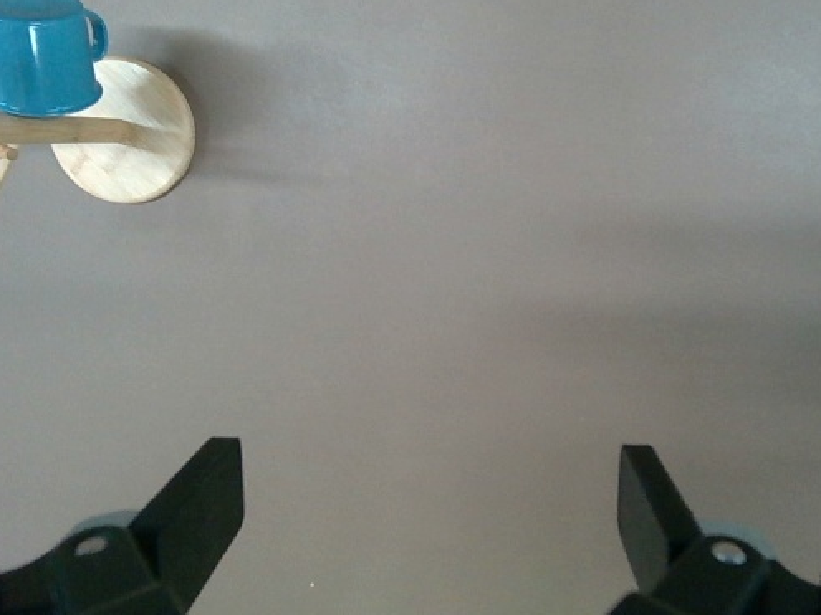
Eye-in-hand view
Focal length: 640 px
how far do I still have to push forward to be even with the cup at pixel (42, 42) about 27.5cm
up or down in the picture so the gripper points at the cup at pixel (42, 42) up
